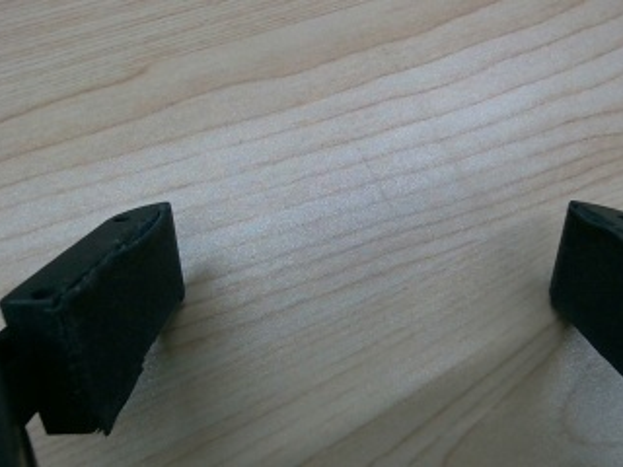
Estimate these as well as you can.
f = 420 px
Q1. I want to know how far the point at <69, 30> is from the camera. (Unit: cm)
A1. 13.9 centimeters

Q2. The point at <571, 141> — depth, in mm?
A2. 115 millimeters

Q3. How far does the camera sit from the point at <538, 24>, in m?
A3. 0.133 meters

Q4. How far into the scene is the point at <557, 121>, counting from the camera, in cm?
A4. 11.8 centimeters

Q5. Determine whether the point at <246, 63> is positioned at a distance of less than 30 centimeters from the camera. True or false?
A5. true

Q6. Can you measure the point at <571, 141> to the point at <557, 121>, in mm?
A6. 7 millimeters

